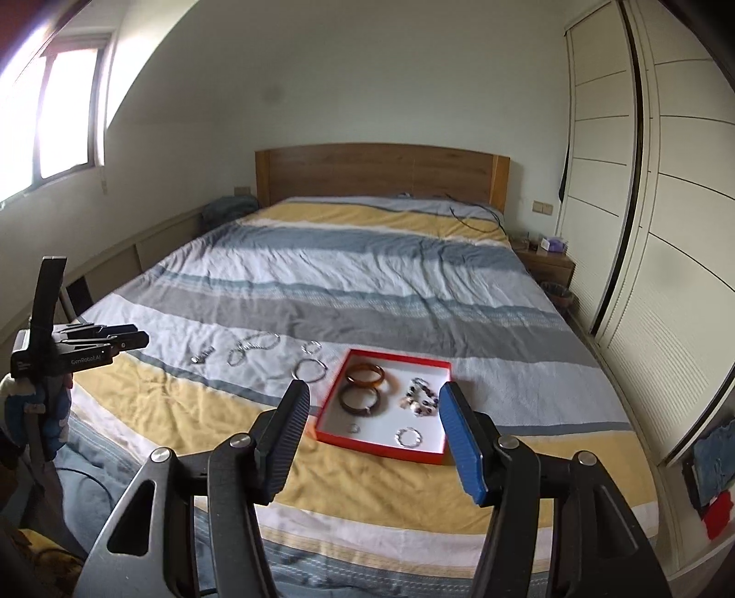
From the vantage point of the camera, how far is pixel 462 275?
1.007 metres

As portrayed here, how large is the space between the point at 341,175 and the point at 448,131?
2.698ft

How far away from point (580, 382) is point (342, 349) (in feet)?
1.823

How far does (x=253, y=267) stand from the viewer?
39.54 inches

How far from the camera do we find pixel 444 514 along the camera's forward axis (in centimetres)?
31.0

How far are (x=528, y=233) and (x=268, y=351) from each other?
2.005 meters

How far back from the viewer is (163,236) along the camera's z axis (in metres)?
1.555

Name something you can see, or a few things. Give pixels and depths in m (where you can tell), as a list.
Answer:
- beaded bracelet (421, 396)
- silver bracelet (408, 436)
- brown bangle (361, 399)
- nightstand (549, 265): 1.573 m
- chain (251, 344)
- red tray (381, 449): 0.388 m

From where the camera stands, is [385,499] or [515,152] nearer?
[385,499]

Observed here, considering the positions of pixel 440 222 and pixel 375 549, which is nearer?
pixel 375 549

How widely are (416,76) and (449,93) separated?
10.24 inches

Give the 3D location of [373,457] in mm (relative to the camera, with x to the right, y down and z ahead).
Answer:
(-1, 223, 400)

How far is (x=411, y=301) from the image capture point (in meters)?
0.804

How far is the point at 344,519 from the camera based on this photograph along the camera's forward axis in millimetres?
309

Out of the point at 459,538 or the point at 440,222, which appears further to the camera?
the point at 440,222

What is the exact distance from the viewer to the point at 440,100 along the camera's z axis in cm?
149.7

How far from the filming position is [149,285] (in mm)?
870

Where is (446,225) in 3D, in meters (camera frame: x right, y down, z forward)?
(0.400, -0.492, 1.495)
